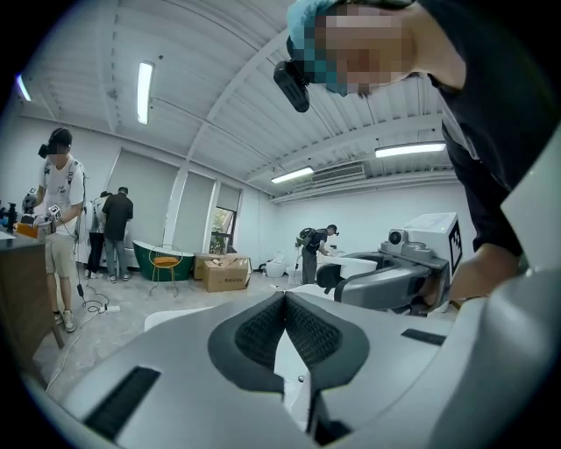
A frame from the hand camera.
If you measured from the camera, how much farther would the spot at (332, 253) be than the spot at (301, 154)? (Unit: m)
Roughly 0.83 meters farther from the camera.
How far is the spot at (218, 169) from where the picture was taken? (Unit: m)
About 3.30 meters.
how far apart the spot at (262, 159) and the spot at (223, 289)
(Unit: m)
3.07 meters or so.
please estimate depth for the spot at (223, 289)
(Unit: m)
Roughly 2.32 meters from the viewpoint.
